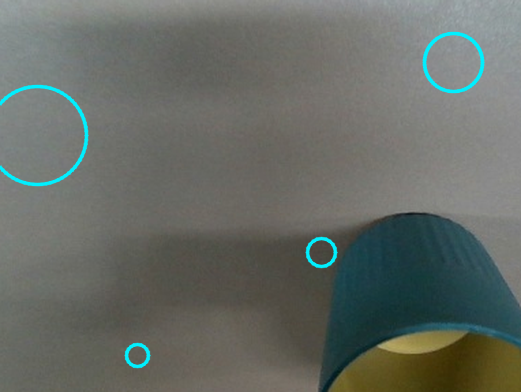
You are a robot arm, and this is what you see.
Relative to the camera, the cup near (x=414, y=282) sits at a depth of 17.1 centimeters.
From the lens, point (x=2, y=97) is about 23.8 centimeters away.
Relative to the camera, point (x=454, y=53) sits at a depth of 20.0 centimeters.
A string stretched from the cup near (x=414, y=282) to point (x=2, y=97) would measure 18.7 centimeters.
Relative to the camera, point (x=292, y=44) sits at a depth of 21.0 centimeters.
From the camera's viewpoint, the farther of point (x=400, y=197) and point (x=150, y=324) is point (x=150, y=324).
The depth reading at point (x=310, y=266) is 24.1 centimeters.
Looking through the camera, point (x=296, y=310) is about 25.0 centimeters away.
